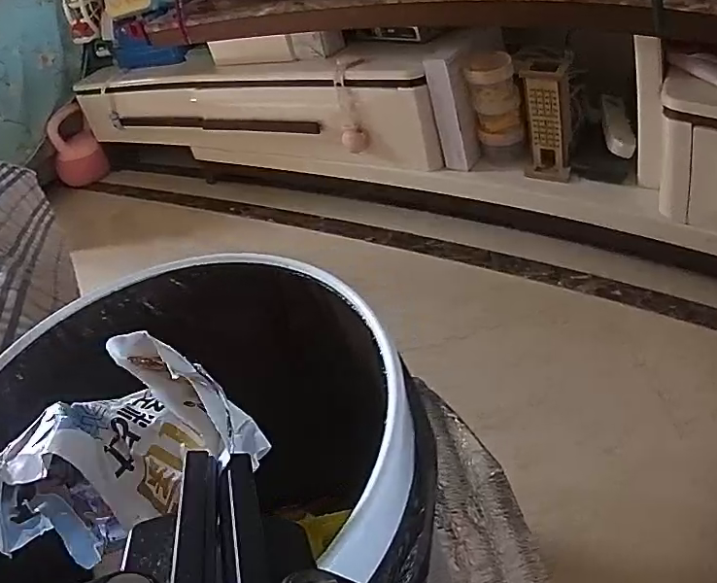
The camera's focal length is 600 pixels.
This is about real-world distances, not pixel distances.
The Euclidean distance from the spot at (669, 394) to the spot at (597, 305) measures 20.5cm.
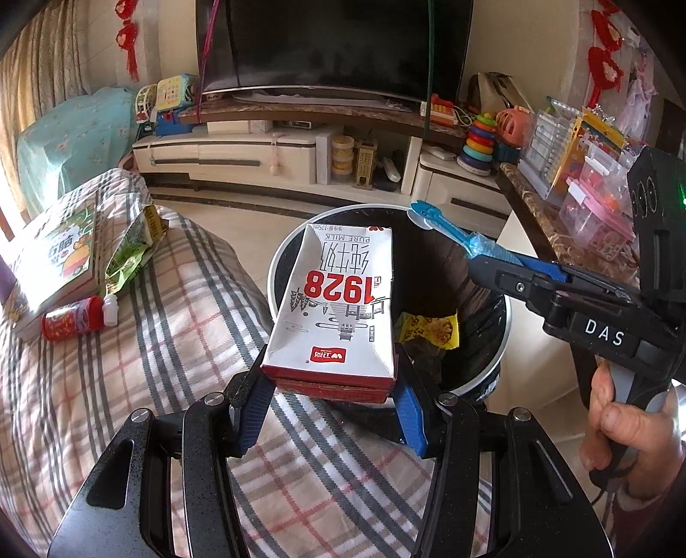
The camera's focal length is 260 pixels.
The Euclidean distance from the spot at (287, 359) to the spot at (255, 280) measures 83.6cm.
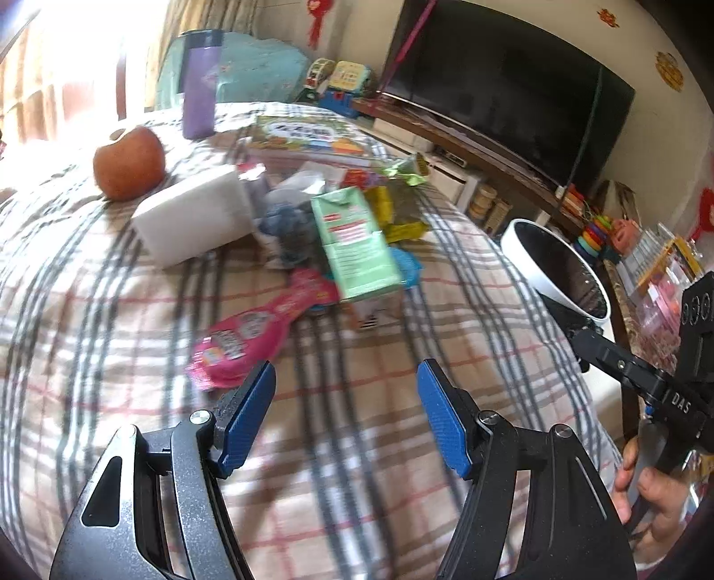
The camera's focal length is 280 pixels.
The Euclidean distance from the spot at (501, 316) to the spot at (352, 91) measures 154.9cm.
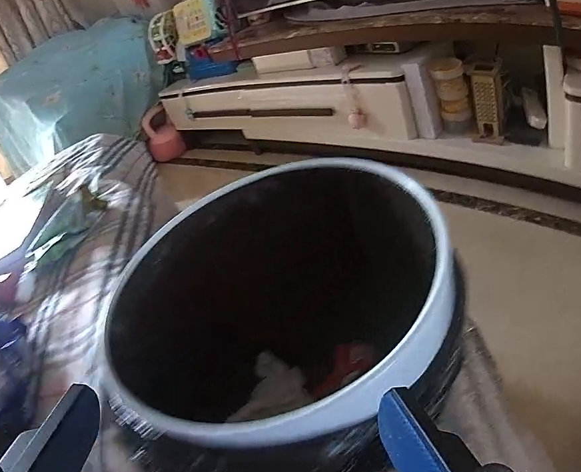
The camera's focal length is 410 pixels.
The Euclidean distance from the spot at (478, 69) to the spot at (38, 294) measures 102.9cm.
